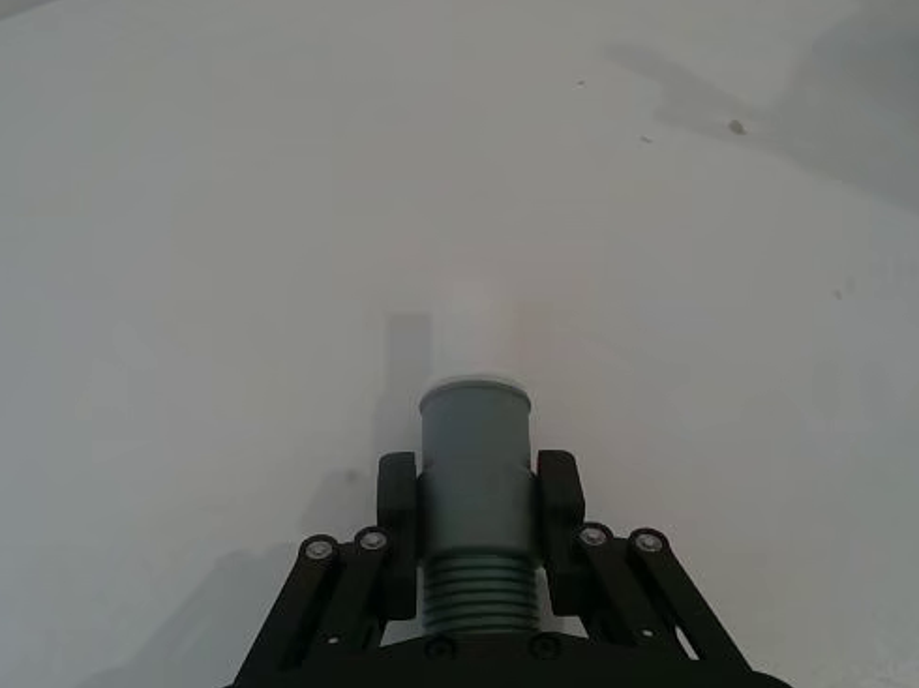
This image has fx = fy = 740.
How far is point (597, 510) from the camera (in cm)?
16.9
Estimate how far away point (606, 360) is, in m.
0.188
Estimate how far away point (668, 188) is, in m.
0.218
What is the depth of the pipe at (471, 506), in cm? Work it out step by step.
Actual span ≈ 2.3 cm
Edges: (424, 507), (533, 505)
Span in pixels = √((533 - 424)² + (507 - 505)²) = 109 px
Distance from the camera = focal length × actual span / span in pixels = 740 × 2.3 / 109 = 15.6 cm
